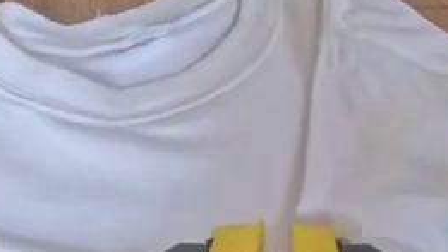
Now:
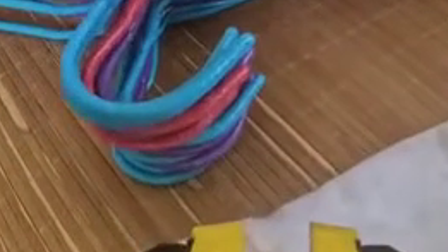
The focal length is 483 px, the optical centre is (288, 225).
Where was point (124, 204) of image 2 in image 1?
out of view
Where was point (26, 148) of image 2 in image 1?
out of view
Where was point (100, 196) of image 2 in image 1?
out of view
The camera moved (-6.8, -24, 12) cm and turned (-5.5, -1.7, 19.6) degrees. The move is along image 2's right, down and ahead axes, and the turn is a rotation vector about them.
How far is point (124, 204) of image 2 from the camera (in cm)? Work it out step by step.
In image 1: out of view, so can't triangulate
Depth by eye ≈ 23.7 cm
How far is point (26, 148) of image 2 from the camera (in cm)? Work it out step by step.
In image 1: out of view, so can't triangulate
Depth by eye ≈ 25.2 cm
